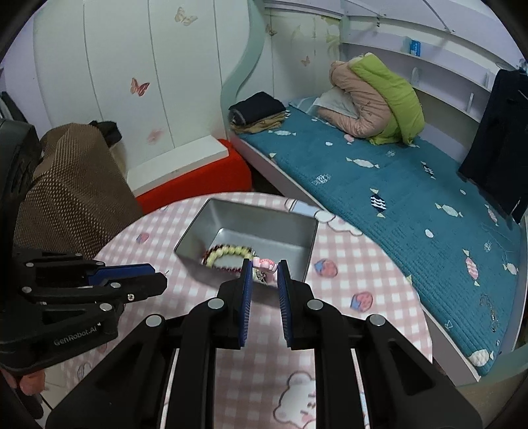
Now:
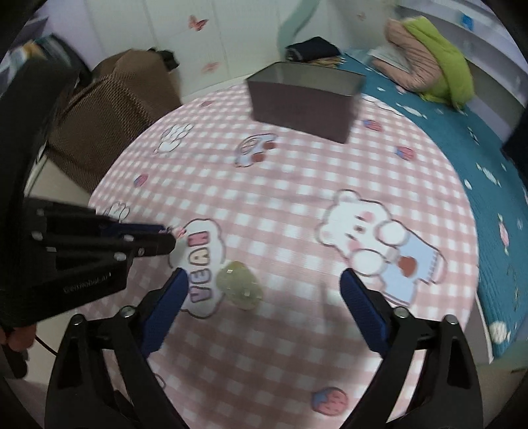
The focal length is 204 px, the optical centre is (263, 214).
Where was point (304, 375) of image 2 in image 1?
out of view
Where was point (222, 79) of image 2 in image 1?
[167, 148]
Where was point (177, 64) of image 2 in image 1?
[120, 137]
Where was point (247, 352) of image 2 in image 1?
out of view
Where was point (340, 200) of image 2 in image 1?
[292, 383]
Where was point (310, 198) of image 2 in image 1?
[264, 386]
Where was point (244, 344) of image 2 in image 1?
out of view
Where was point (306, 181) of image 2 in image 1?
[258, 369]
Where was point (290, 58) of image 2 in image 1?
[233, 119]
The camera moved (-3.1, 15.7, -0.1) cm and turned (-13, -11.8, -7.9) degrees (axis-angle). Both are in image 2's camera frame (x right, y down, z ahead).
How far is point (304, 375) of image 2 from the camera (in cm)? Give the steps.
Match in image 1: out of view, so can't triangulate
Estimated depth: about 11.4 cm
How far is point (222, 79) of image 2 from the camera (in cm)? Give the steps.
Match in image 1: (167, 148)
Lens distortion: too large to triangulate
Estimated depth: about 116.4 cm
